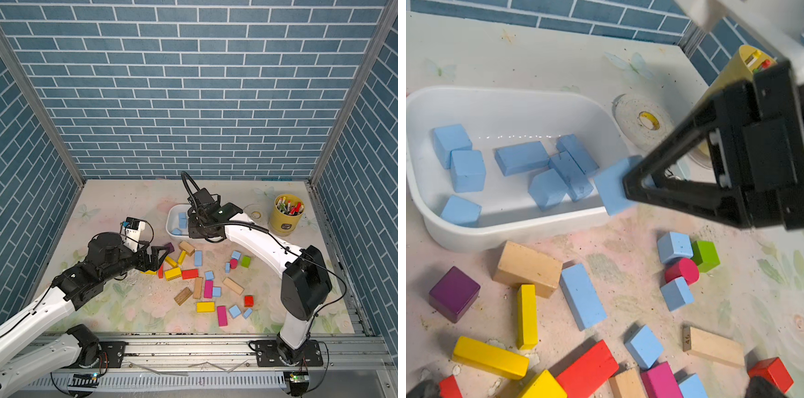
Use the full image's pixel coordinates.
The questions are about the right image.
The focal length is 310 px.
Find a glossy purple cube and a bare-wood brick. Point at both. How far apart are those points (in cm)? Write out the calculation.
Glossy purple cube: at (454, 293), depth ≈ 25.8 cm
Bare-wood brick: at (528, 268), depth ≈ 29.5 cm
Gap across the image ≈ 5.5 cm
Depth gap = 29.5 - 25.8 = 3.7 cm
Total distance = √(gap across the image² + depth gap²) = √(5.5² + 3.7²) = 6.6 cm
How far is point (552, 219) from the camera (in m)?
0.296
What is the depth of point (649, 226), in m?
0.426
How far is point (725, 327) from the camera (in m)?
0.393
